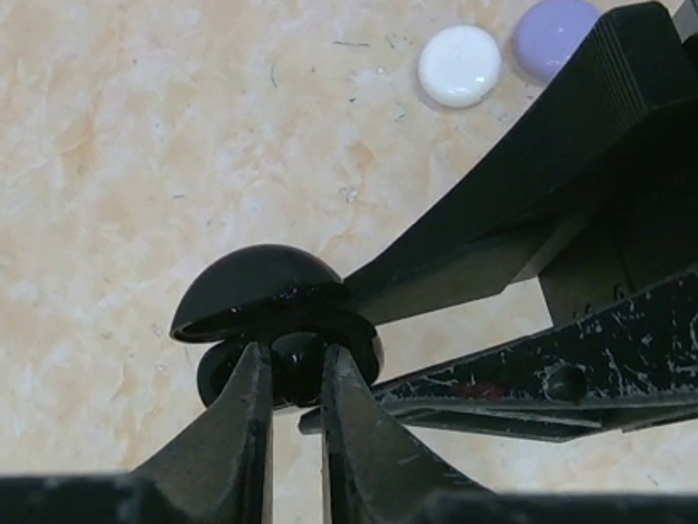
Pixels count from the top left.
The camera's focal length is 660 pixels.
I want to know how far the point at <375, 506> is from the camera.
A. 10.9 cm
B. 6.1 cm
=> B
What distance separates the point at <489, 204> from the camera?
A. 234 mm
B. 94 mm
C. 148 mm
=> C
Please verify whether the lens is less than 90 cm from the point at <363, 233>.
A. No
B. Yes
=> B
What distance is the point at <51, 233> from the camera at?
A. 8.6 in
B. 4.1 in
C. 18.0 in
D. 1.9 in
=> C
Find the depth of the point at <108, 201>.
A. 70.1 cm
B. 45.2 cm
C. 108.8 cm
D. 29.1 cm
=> B
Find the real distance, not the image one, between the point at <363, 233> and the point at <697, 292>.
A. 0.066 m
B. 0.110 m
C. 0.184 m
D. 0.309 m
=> D
